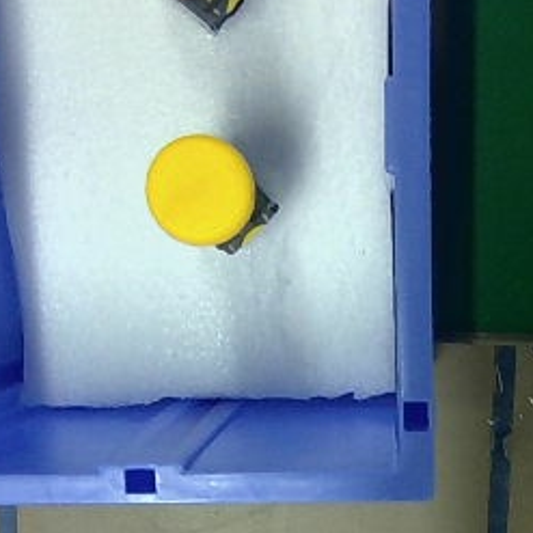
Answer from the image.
1. From where this photo was taken, how far away is the yellow cap at column 201, row 186? Tell me briefly.
The camera is 35.5 cm from the yellow cap at column 201, row 186.
2. Would you mind estimating how wide the yellow cap at column 201, row 186 is? Tell me briefly.
About 3.8 cm across.
